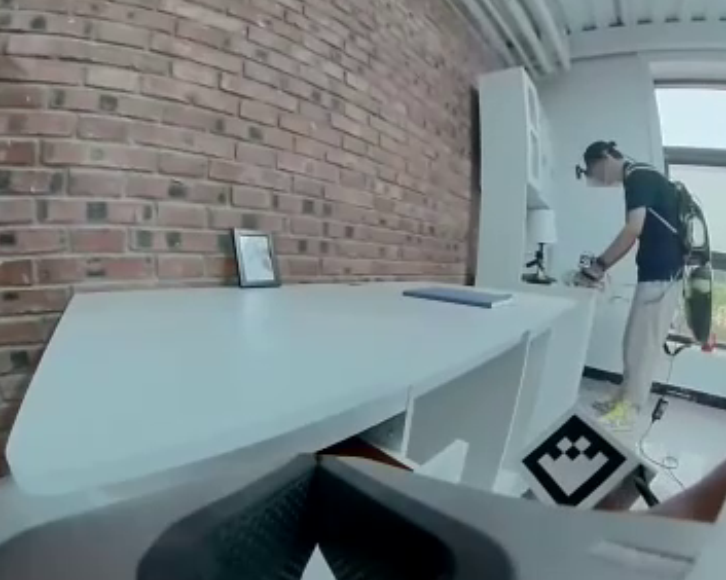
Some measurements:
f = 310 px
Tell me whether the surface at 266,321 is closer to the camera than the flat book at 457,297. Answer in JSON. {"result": true}
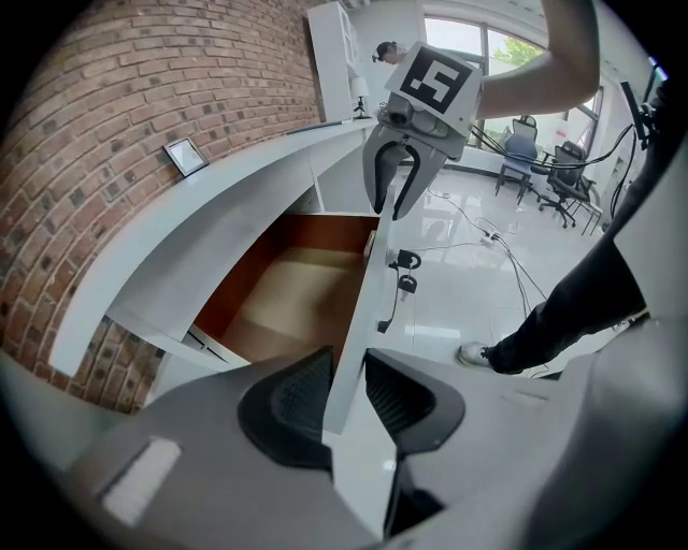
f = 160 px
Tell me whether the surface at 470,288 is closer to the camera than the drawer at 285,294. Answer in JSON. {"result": false}
